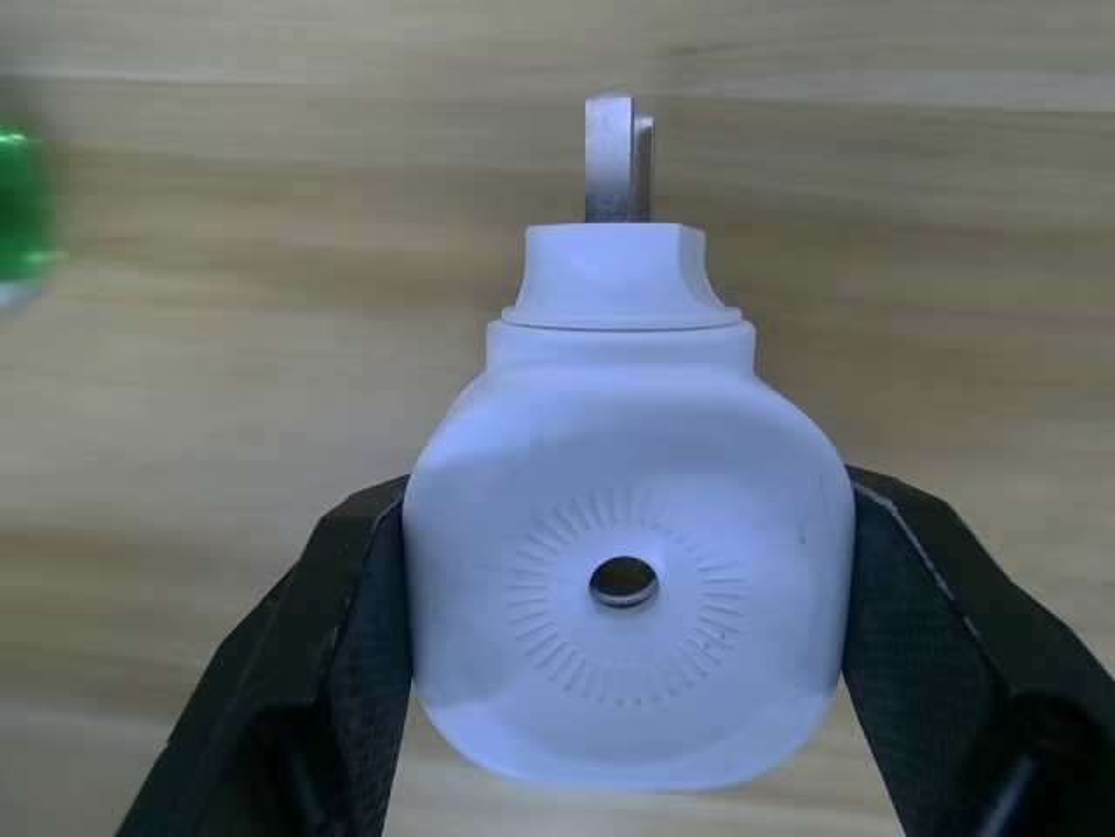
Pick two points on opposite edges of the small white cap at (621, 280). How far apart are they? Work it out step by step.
Actual size: about 1.2 cm
Endpoints: (621, 224), (621, 328)
Size in the image = 328 - 224 = 104 px
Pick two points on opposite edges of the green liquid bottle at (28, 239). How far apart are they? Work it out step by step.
Actual size: about 3.0 cm
Endpoints: (28, 135), (28, 297)
Size in the image = 297 - 135 = 162 px
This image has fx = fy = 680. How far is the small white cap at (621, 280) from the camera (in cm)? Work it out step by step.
Distance = focal length * actual size / size in the image = 680 * 1.2 / 104 = 7.8 cm
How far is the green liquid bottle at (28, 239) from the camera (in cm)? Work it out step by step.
Distance = focal length * actual size / size in the image = 680 * 3.0 / 162 = 12.6 cm
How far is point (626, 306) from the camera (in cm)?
8.1
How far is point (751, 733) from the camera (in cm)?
8.6
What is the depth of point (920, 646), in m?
0.070
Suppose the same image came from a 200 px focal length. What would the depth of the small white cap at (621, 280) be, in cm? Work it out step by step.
Distance = focal length * actual size / size in the image = 200 * 1.2 / 104 = 2.3 cm
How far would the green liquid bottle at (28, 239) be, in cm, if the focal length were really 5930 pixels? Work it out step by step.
Distance = focal length * actual size / size in the image = 5930 * 3.0 / 162 = 109.8 cm
